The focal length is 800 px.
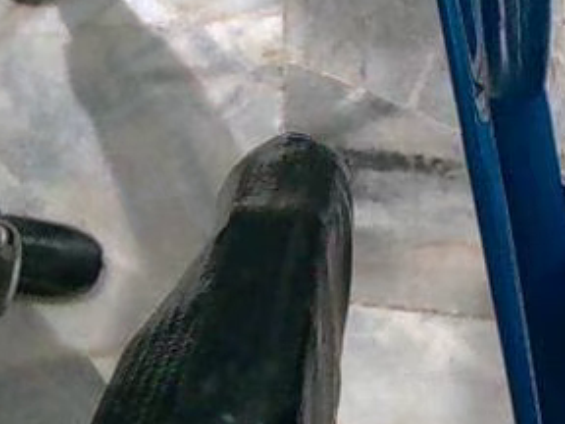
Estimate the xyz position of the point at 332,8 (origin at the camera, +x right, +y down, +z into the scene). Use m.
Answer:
(0.052, -0.211, 0.815)

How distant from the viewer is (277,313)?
65 millimetres

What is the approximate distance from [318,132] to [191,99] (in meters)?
0.13

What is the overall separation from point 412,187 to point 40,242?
1.172 feet

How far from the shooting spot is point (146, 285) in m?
0.80

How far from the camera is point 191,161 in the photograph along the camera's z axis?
80.2 centimetres

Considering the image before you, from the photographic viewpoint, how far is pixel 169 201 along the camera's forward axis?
80.0 cm

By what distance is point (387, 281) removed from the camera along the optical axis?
806 mm

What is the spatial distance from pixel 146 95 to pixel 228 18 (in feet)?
0.37

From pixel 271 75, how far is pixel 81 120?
0.19 meters

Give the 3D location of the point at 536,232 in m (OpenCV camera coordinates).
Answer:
(0.025, 0.002, 0.077)

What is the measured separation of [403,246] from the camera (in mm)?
807

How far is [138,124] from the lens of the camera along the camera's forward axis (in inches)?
31.49

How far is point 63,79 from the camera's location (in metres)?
0.79

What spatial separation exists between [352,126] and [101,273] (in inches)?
11.09

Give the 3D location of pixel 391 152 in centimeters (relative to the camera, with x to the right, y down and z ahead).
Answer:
(11.2, -6.2, 81.0)

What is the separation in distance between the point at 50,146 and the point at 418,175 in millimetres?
360

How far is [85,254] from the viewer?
77.6 cm
